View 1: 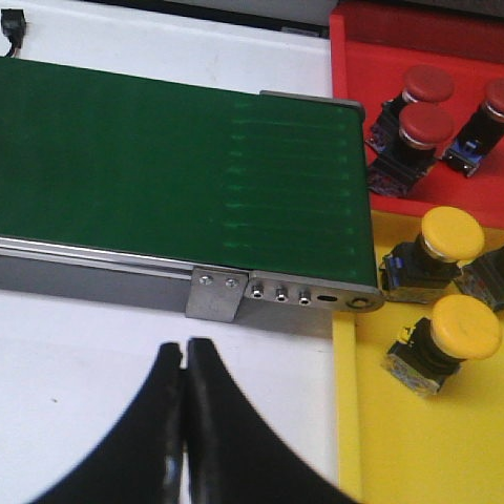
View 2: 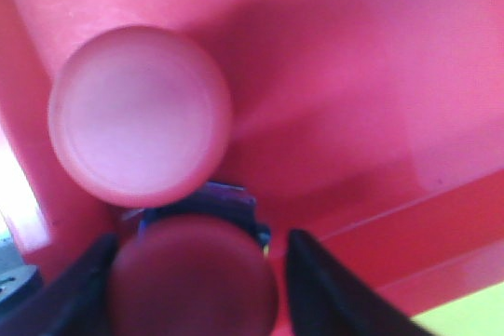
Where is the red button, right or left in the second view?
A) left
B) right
A
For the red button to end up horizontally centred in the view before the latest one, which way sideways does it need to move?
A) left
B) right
A
